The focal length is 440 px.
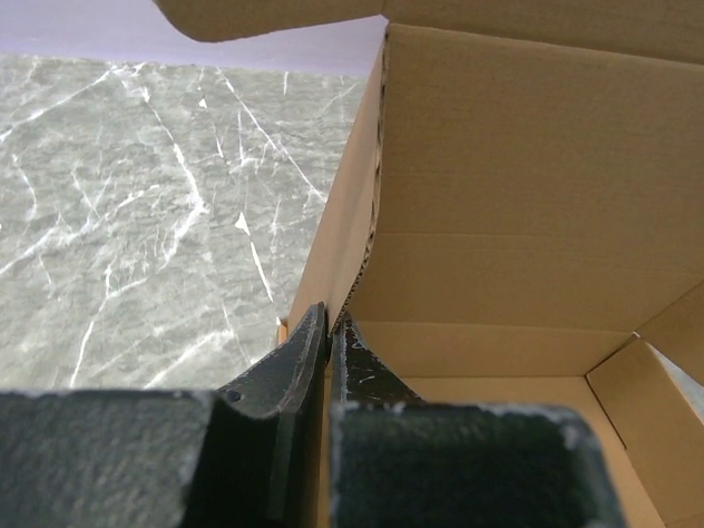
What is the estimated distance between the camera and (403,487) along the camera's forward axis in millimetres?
30

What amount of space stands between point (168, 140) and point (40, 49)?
0.208 m

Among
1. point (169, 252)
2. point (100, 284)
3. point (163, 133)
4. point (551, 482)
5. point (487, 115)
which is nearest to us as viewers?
point (551, 482)

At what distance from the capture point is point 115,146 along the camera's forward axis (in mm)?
404

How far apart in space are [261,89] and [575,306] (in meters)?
0.457

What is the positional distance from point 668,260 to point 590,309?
4.5cm

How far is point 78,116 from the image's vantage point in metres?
0.420

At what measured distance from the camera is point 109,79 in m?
0.475

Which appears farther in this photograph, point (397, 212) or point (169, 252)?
point (169, 252)

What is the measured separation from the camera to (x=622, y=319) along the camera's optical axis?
247 millimetres

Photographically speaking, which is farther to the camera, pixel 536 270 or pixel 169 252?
pixel 169 252

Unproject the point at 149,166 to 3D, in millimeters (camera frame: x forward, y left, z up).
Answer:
(398, 185, 89)

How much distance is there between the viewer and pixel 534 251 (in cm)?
18.5

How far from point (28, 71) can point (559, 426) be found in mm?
583

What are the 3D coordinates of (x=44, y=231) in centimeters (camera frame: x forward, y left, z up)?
(32.2, 23.0, 2.5)

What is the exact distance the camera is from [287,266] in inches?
14.14

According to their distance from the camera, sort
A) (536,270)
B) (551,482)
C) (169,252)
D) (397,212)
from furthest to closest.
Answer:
(169,252) > (536,270) > (397,212) > (551,482)

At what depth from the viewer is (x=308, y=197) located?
0.426 meters

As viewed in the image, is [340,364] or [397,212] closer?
[340,364]

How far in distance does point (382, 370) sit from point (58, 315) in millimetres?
274

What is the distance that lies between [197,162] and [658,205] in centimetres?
37.5

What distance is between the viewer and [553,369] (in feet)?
0.956

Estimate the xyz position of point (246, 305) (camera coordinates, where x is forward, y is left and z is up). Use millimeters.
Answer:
(324, 78, -31)
